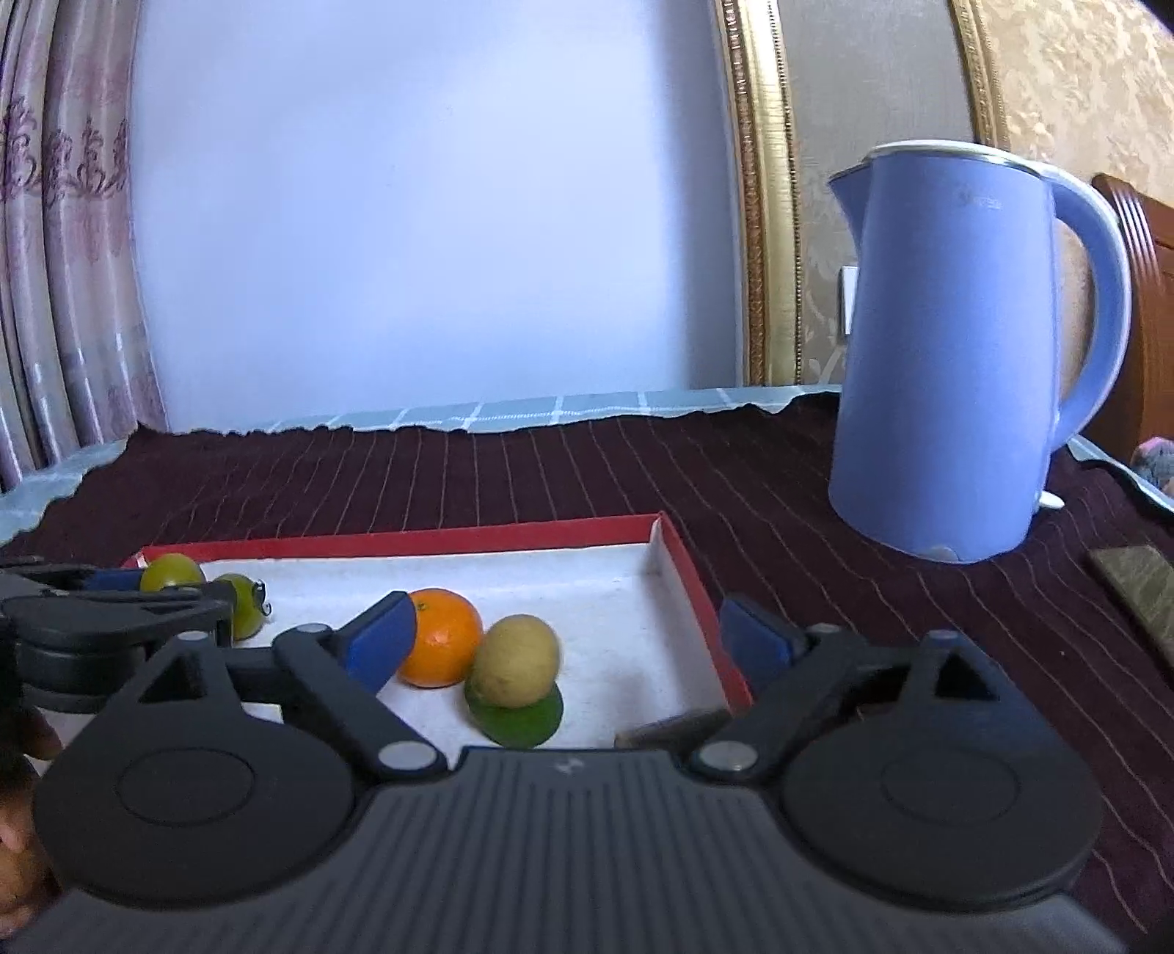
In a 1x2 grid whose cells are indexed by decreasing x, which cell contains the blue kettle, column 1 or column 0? column 0
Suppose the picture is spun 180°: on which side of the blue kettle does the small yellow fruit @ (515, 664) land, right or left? right
